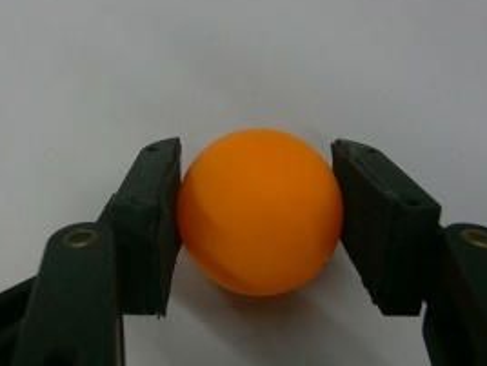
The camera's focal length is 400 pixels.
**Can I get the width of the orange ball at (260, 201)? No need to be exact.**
Looks like 3 cm.

